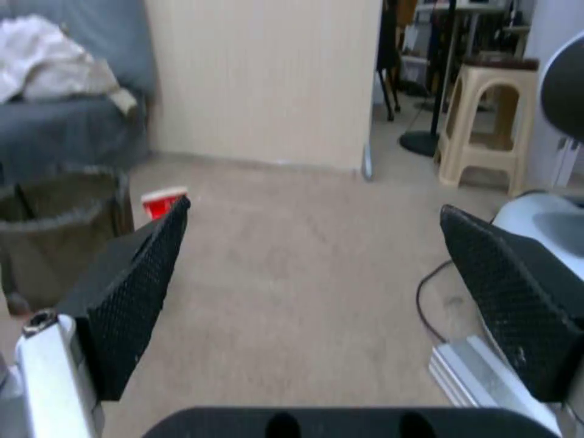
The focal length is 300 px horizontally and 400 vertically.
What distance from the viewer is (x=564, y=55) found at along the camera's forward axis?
0.524m

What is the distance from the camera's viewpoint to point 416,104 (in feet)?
9.995

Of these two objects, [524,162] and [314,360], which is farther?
[524,162]

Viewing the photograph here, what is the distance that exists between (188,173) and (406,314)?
1.101 m

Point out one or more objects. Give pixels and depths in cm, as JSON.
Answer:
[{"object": "trash can", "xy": [55, 232], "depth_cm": 52.4}]

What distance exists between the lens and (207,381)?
1.938 feet

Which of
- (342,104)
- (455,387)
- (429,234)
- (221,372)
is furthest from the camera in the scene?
(342,104)

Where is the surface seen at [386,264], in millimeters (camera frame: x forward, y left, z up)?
(911, -282, -102)

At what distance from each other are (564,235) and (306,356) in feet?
1.804

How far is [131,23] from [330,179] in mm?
1063

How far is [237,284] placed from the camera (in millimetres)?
826

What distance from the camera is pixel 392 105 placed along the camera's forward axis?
9.615 ft

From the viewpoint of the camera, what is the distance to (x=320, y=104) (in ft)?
4.847

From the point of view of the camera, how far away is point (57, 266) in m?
0.551

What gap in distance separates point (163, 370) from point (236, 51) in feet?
3.892

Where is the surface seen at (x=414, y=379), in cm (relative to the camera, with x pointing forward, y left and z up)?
(60.4, -24.5, -24.3)

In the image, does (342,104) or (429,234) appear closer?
(429,234)

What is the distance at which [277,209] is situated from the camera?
3.850ft
